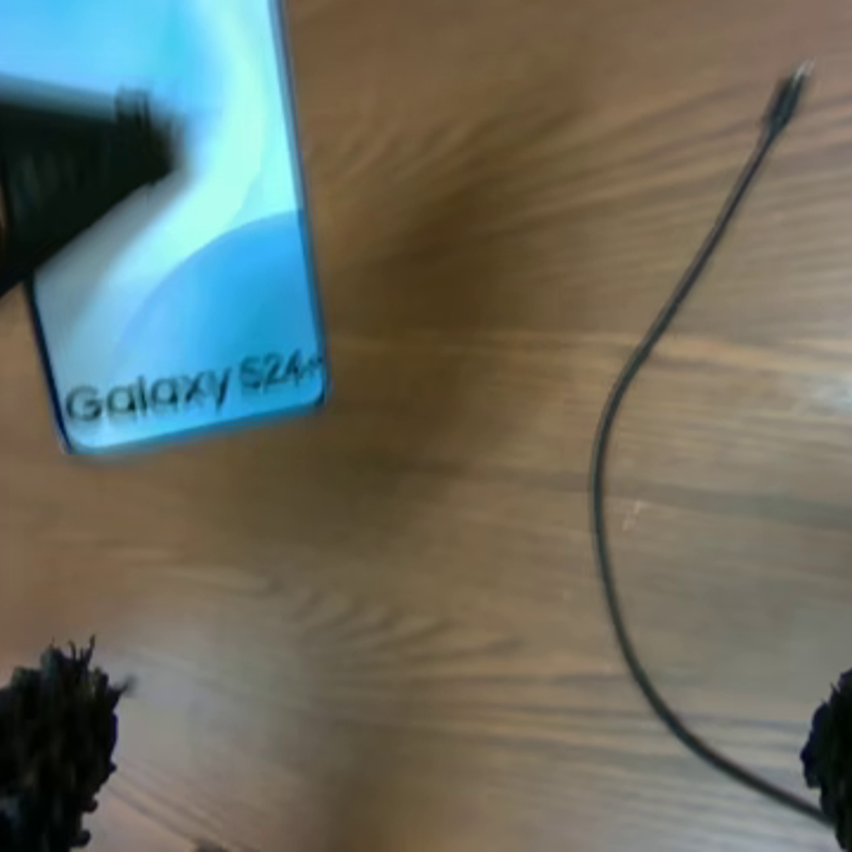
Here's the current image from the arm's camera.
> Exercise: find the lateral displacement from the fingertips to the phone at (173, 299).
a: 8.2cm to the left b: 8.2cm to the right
a
